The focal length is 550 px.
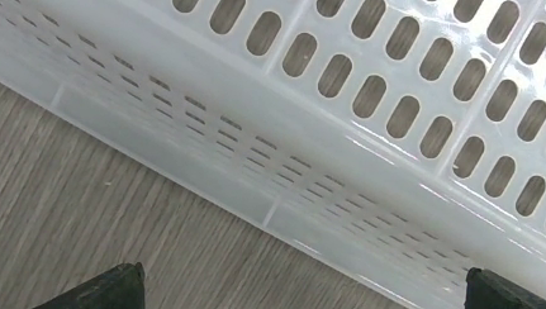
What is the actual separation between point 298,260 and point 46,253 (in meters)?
0.106

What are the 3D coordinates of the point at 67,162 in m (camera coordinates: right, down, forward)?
(-0.084, 0.004, 0.231)

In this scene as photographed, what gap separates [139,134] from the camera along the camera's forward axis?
229 millimetres

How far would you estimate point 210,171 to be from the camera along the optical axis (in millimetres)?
230

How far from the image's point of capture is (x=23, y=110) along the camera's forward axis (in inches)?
9.09

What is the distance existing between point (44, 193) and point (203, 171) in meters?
0.066

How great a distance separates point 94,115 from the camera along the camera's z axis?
0.751ft

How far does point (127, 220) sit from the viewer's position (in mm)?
232

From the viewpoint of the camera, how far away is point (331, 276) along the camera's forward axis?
0.233 metres

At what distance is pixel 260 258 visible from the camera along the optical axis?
0.232 meters

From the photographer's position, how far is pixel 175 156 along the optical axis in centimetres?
23.0

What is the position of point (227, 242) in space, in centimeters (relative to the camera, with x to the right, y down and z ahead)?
(-1.9, 3.8, 23.2)

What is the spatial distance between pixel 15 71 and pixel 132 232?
7.8 centimetres

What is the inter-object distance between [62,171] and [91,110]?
2.8 centimetres

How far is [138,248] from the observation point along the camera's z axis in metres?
0.232

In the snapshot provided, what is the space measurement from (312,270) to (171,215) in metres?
0.064

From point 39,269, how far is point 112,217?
38 millimetres

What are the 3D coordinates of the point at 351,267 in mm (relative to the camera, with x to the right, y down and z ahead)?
(34, 49, 232)
